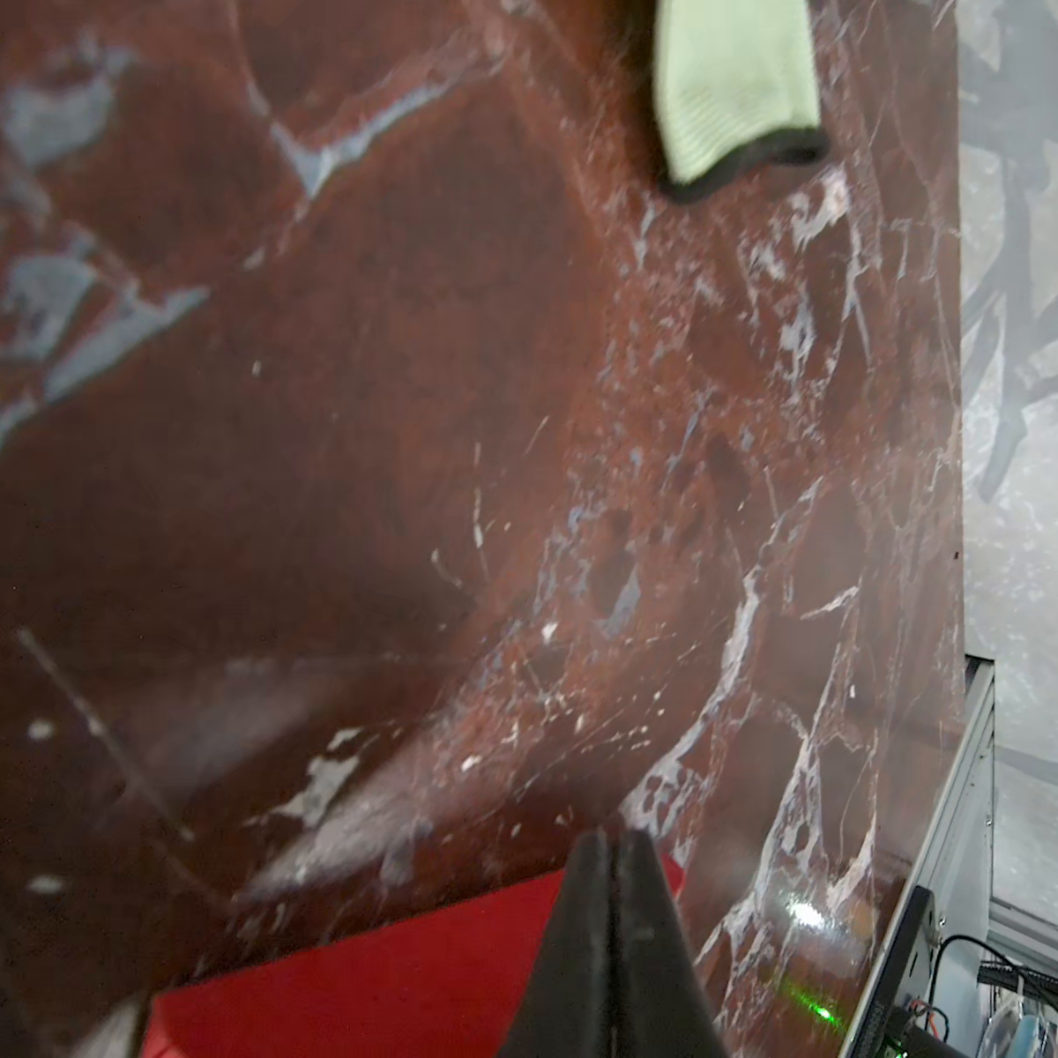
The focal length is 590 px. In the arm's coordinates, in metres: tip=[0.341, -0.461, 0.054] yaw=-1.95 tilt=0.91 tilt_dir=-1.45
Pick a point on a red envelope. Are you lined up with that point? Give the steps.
Red envelope: pixel (359, 990)
Going straight down, the gripper lands at: (472, 780)
Gap right in the picture ≈ -0.029 m
Gap up in the picture ≈ -0.018 m
Picture right, in the arm's axes = (cos(yaw), sin(yaw)) = (cos(-1.95), sin(-1.95)) = (-0.370, -0.929)
Picture up, in the arm's axes = (-sin(yaw), cos(yaw)) = (0.929, -0.370)
Move = gap right × picture right + gap up × picture up = -0.029 × (-0.370, -0.929) + (-0.018) × (0.929, -0.370) = (-0.006, 0.034) m
Target = tip + move = (0.341, -0.461) + (-0.006, 0.034) = (0.335, -0.427) m
Distance to move = √((-0.006)² + 0.034²) = 0.035 m
Lined up (within 0.02 m)? 0.035 ≥ 0.02, so no
